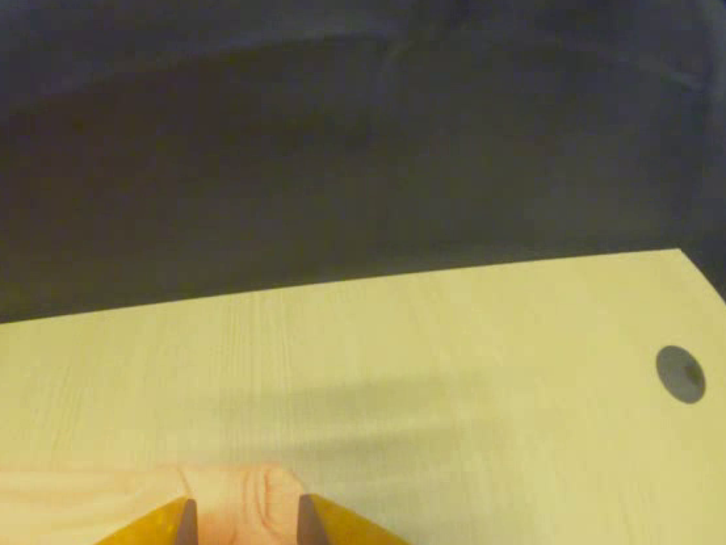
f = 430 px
Is the surface at (42, 489) less than 0.1 meters from the camera? (yes/no)
no
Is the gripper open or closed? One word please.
Open
Please report the distance between the lens and the table located at (450, 392). Reply in plain English.
The table located at (450, 392) is at a depth of 0.250 meters.
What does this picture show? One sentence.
A wrist camera view of a light wood-grain tabletop with a grey round disc on the right and a peach-coloured, soft-looking item at the bottom by the gripper's fingers.
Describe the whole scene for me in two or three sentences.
A pale yellowish wood-grain surface fills the lower part of the view, with a round grey disc near its right side. Something pinkish-orange and fabric-like lies at the bottom left, by the tips of the orange gripper fingers. Beyond the surface's edge it is dark, with what looks like dark cloth or flooring.
